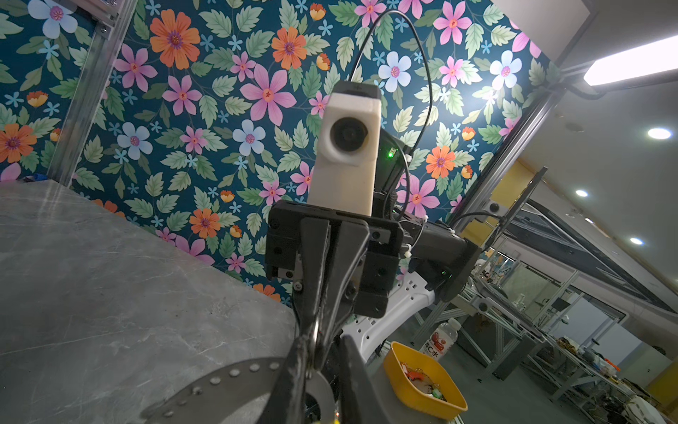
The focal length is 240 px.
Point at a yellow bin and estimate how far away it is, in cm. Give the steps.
Position in the image: (422, 402)
Edges: (383, 364), (467, 405)
Span in the image = √((467 - 383)² + (405 - 364)²) = 93 px
Actual span ≈ 26.0 cm
Depth = focal length · actual span / span in the image = 240 · 26.0 / 93 = 67.1 cm
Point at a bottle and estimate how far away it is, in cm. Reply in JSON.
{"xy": [441, 340], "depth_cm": 84.0}
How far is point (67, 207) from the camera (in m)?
0.543
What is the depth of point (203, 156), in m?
0.655
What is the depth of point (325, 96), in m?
0.634
